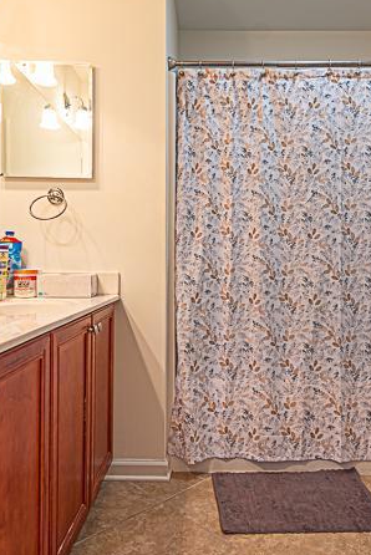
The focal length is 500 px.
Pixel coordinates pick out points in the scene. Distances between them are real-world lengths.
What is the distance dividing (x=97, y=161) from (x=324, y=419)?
1646mm

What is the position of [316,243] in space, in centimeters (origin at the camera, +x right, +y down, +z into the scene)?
(63, -16, 239)

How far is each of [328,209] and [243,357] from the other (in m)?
0.82

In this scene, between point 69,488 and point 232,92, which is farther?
point 232,92

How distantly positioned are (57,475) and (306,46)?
9.86 ft

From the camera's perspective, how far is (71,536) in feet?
5.08

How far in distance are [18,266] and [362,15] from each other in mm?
2518

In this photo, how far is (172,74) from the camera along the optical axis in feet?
8.32

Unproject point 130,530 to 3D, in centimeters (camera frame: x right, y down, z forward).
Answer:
(-21, 96, 187)

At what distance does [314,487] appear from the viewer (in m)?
2.26

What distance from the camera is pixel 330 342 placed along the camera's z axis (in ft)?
7.80

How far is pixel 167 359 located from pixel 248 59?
81.2 inches

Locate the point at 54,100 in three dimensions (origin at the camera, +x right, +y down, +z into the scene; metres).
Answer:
(-0.61, -0.82, 2.31)

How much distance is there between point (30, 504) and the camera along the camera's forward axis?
1181 millimetres

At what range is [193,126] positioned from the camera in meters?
2.41

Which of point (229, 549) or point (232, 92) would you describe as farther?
point (232, 92)

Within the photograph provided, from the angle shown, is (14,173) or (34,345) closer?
(34,345)

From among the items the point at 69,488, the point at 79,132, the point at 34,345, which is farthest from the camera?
the point at 79,132

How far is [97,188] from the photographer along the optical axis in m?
2.35

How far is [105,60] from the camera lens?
2.34 metres

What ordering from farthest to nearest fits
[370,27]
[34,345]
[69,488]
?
[370,27]
[69,488]
[34,345]

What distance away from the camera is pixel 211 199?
240 centimetres

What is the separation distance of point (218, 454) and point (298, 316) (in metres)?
0.77
